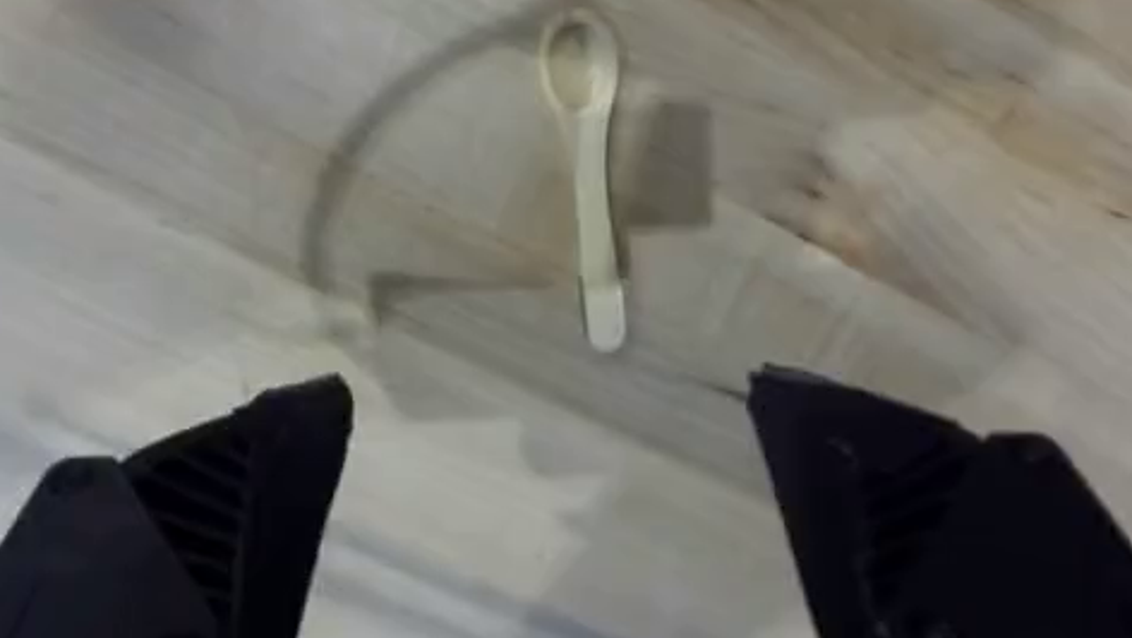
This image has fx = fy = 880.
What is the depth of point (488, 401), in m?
0.314
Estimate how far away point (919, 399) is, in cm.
31.8
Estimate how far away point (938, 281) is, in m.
0.304
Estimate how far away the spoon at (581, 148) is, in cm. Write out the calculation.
Physical size ≈ 10.6 cm
Endpoints: (579, 10), (585, 334)
Apparent size = sqrt((585 - 579)^2 + (334 - 10)^2) = 324 px
Distance from the camera = focal length * physical size / apparent size = 880 * 10.6 / 324 = 28.8 cm
